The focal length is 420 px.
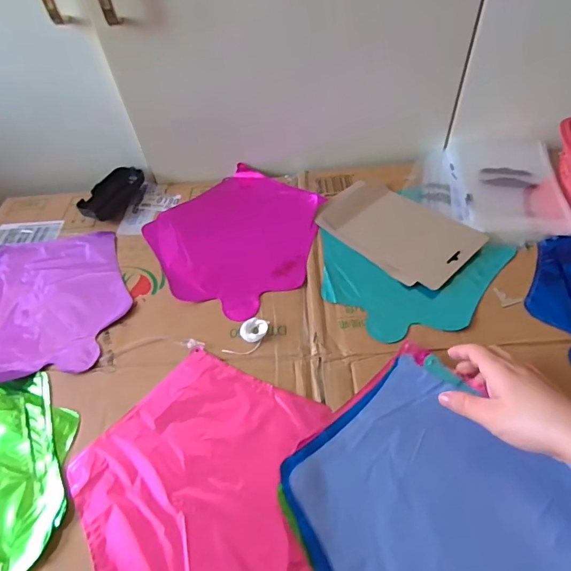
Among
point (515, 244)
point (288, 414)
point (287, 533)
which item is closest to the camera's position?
point (287, 533)

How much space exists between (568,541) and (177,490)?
328mm

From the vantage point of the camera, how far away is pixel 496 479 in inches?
14.54

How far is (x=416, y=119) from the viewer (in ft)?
2.186

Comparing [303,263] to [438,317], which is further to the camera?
[303,263]

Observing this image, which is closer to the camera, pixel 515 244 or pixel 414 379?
pixel 414 379

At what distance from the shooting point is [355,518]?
0.350 meters

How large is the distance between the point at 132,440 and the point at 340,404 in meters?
0.204

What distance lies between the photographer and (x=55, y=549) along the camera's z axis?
354 mm

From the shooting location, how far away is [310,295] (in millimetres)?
497

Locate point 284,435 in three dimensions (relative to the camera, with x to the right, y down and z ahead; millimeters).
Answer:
(-1, 141, 393)

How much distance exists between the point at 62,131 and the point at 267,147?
0.604 metres

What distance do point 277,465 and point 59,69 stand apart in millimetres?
1020

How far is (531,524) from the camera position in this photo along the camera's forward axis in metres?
0.348

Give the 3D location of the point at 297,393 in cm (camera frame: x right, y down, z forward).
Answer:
(1.2, 10.9, 42.2)

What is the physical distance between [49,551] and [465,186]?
0.628 metres

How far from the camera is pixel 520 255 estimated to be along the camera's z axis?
0.515 meters

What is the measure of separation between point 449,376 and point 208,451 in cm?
24.4

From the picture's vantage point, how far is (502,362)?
1.138ft

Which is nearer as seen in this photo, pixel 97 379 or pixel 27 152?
pixel 97 379

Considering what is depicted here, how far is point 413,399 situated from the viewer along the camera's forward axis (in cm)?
40.1

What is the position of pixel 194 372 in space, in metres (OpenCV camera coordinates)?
(-0.096, 0.092, 0.444)

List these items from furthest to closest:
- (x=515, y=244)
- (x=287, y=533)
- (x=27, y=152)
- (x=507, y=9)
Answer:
(x=27, y=152) → (x=507, y=9) → (x=515, y=244) → (x=287, y=533)
